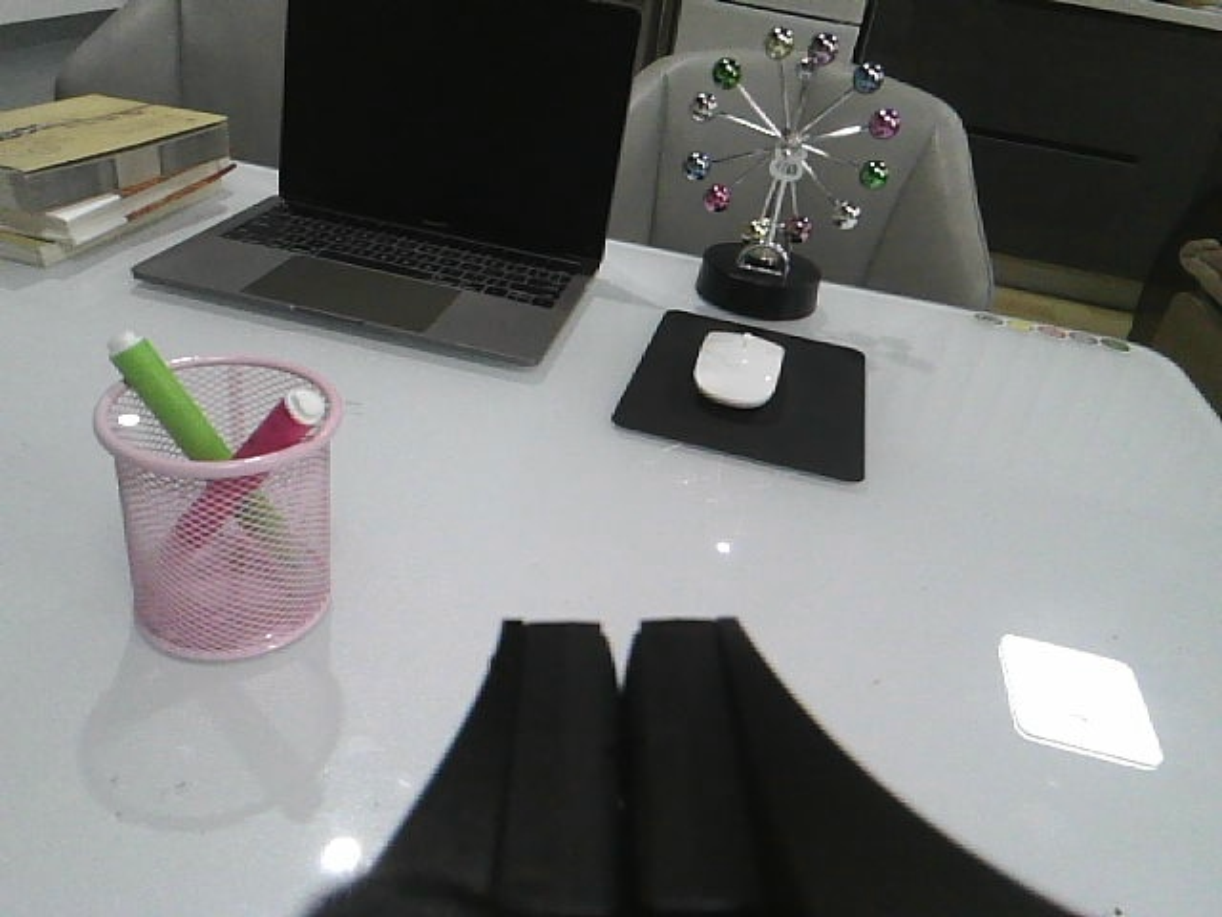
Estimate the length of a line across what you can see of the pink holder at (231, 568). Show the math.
Actual size: about 12.7 cm
Edges: (217, 358), (217, 660)
Apparent size = 660 - 358 = 302 px
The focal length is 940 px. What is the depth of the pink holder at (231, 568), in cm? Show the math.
Depth = focal length * actual size / apparent size = 940 * 12.7 / 302 = 39.5 cm
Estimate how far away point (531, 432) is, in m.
0.578
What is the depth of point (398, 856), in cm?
7.2
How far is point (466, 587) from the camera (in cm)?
44.9
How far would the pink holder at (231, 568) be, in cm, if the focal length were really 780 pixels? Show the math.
Depth = focal length * actual size / apparent size = 780 * 12.7 / 302 = 32.8 cm
